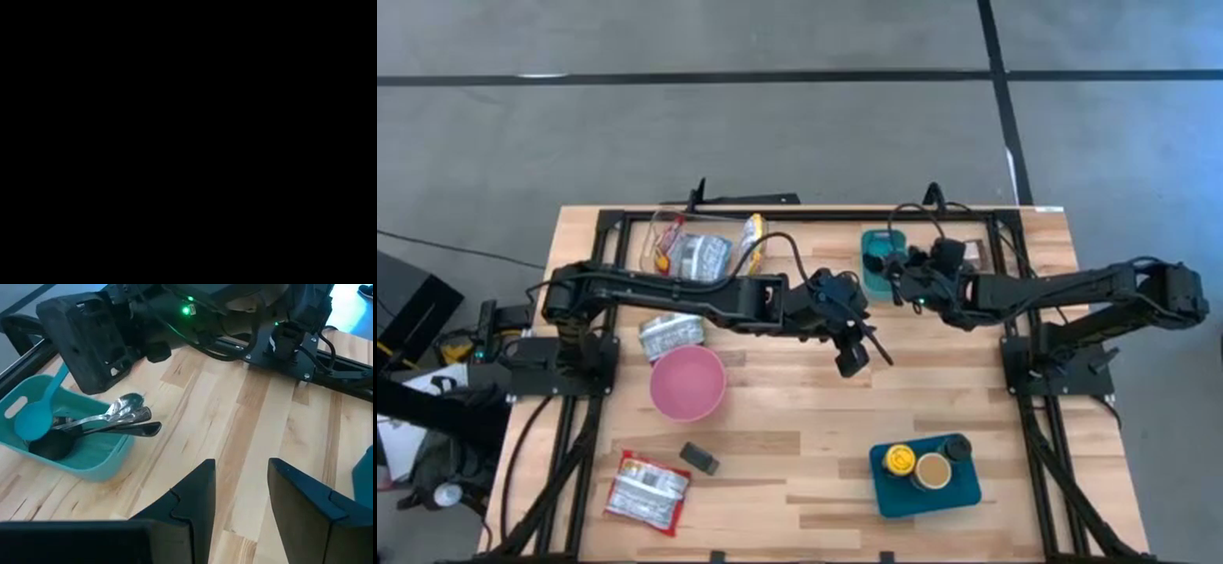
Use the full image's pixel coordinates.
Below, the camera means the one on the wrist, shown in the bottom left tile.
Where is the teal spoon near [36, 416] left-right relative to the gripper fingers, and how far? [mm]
231 millimetres to the left
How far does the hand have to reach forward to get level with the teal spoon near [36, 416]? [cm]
18.3 centimetres
